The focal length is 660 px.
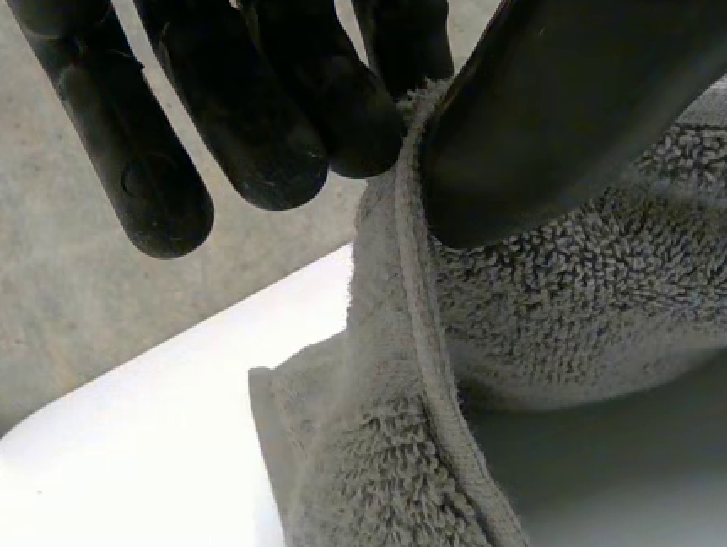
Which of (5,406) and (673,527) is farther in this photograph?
(5,406)

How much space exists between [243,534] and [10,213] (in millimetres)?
406

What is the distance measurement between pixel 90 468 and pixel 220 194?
281 millimetres

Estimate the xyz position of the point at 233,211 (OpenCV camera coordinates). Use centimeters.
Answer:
(-12.9, -6.2, 65.9)

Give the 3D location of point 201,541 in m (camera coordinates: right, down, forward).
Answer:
(-0.088, 0.145, 0.364)

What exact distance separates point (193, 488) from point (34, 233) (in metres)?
0.332

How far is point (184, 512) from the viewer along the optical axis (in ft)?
1.283

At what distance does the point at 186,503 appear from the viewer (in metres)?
0.397

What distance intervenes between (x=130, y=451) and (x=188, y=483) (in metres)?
0.089

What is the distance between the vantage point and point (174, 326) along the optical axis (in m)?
0.668

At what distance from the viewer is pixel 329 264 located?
2.169ft

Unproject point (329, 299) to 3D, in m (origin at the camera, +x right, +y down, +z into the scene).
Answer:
(-0.029, 0.022, 0.580)

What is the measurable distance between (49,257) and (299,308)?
24.4 cm

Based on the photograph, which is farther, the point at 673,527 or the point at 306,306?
the point at 306,306

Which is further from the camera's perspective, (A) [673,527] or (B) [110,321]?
(B) [110,321]

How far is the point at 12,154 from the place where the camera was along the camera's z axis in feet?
1.934

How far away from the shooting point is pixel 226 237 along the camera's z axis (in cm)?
66.3

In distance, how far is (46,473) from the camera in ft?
1.677

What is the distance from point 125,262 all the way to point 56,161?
0.113 meters

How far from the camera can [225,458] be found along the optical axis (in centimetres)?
42.4

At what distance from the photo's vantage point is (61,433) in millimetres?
571
